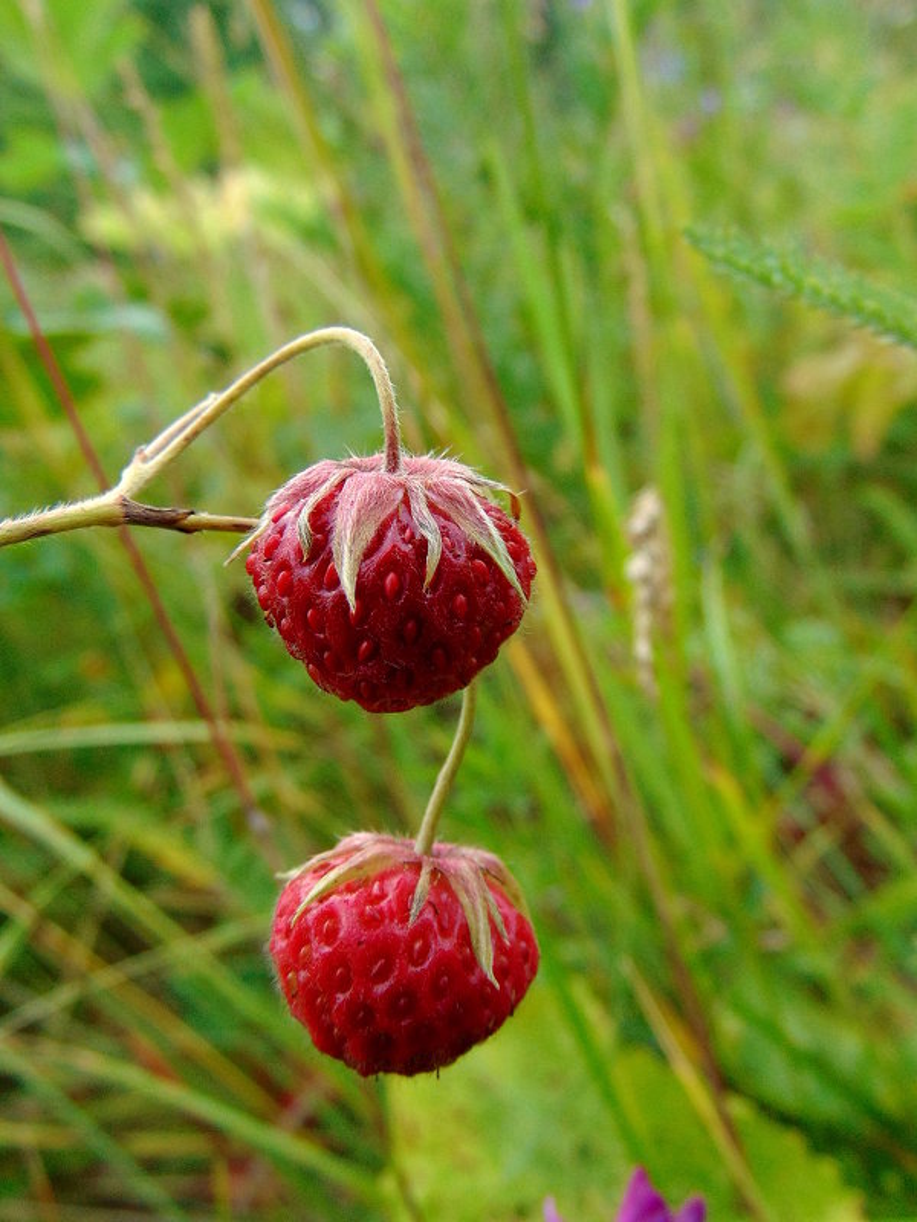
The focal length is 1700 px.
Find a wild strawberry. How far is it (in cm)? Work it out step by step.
Pixel: (390, 578)
Opposite edges: (252, 550), (524, 602)
Apparent span = √((524 − 252)² + (602 − 550)²) = 277 px
Real span ≈ 1.3 cm
Depth = focal length × real span ÷ apparent span = 1700 × 1.3 ÷ 277 = 8.0 cm
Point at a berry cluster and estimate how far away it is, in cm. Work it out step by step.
Pixel: (396, 649)
Opposite edges: (359, 338), (408, 1071)
Apparent span = √((408 − 359)² + (1071 − 338)²) = 735 px
Real span ≈ 3.6 cm
Depth = focal length × real span ÷ apparent span = 1700 × 3.6 ÷ 735 = 8.3 cm
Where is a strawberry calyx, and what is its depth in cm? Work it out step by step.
Pixel: (382, 501)
Opposite edges: (266, 504), (517, 514)
Apparent span = √((517 − 266)² + (514 − 504)²) = 251 px
Real span ≈ 1.2 cm
Depth = focal length × real span ÷ apparent span = 1700 × 1.2 ÷ 251 = 8.1 cm
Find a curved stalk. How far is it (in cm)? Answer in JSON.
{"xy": [447, 775], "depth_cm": 8.7}
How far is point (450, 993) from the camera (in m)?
0.089
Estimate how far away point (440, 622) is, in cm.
8.1
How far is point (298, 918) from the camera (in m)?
0.092
